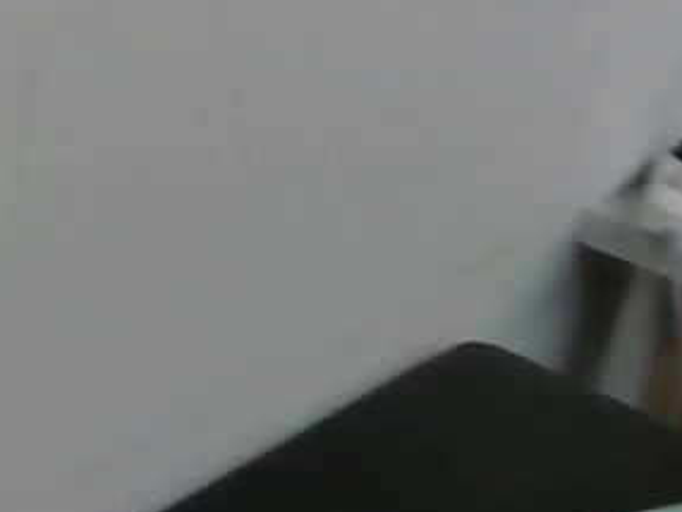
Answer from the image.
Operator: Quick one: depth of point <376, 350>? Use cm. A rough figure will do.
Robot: Close to 91 cm.
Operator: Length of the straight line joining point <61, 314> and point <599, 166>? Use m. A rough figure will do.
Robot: About 0.48 m.
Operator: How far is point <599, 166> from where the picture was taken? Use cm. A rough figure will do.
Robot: It's roughly 104 cm from the lens.
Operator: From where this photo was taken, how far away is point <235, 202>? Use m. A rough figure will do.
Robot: Depth: 0.74 m.
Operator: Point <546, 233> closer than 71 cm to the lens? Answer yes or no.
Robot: no
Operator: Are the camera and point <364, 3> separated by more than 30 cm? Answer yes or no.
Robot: yes
